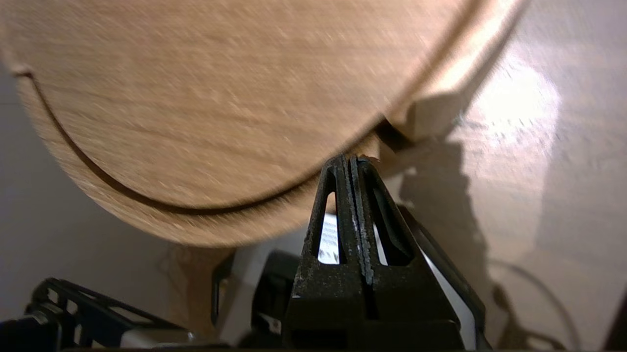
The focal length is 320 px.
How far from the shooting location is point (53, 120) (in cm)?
24.1

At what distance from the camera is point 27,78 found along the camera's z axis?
256 millimetres
